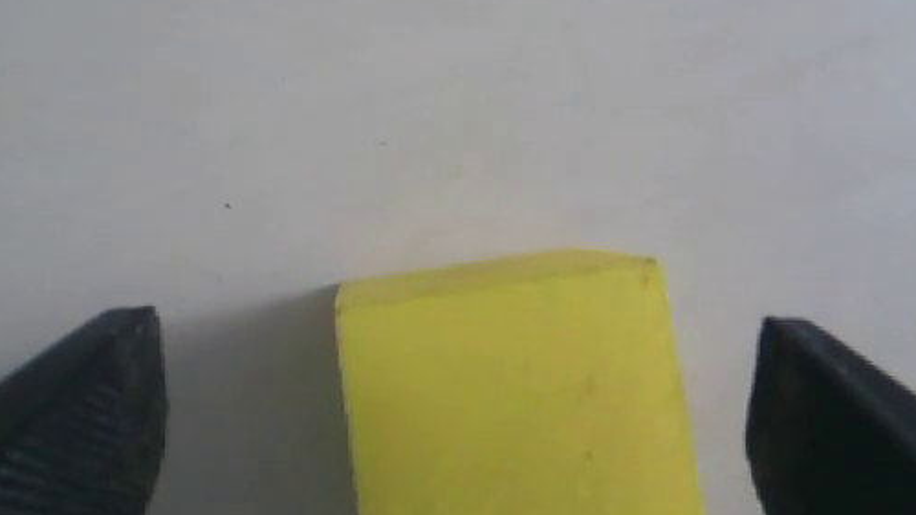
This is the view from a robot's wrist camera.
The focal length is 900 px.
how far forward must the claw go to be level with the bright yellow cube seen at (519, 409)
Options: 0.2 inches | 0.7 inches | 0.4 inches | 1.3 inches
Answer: 1.3 inches
